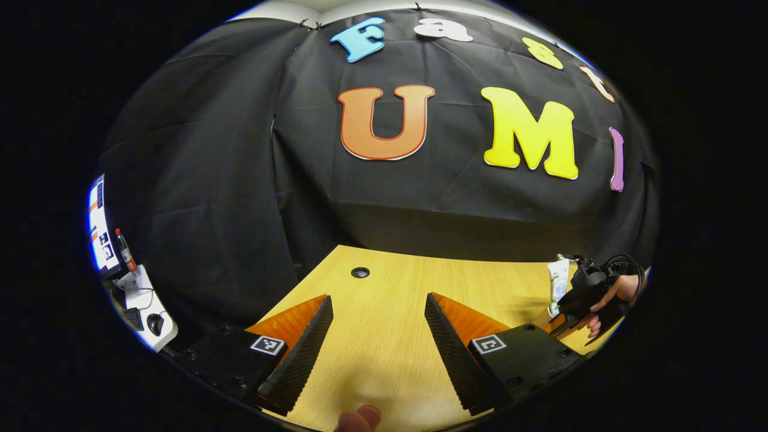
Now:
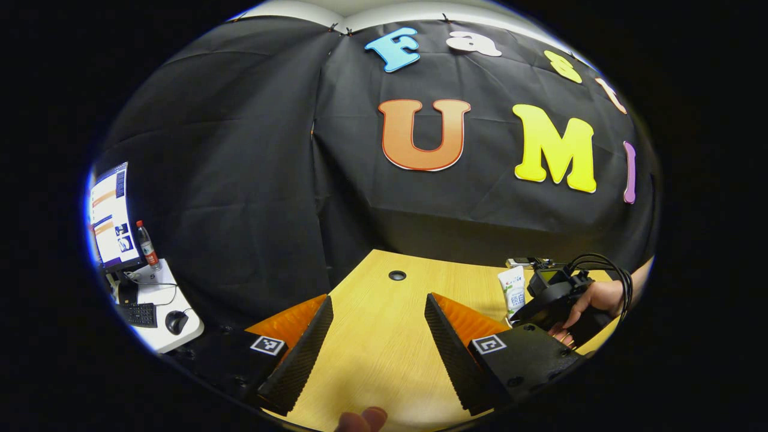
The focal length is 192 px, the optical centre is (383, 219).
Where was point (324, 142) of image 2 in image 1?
[283, 137]
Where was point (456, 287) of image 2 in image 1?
[424, 283]
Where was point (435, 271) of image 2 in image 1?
[402, 266]
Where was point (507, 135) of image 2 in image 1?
[476, 119]
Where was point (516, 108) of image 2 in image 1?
[485, 91]
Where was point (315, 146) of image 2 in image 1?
[275, 141]
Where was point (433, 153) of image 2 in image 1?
[394, 141]
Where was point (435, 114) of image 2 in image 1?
[397, 100]
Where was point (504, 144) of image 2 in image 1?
[472, 128]
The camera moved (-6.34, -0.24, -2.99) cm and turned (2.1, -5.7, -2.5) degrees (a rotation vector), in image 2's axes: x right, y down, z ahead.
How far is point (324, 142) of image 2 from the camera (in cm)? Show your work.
In image 1: (283, 137)
Lens distortion: too large to triangulate
Depth by eye ≈ 62.0 cm
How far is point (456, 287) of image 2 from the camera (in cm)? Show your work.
In image 1: (424, 283)
Lens distortion: too large to triangulate
Depth by eye ≈ 50.5 cm
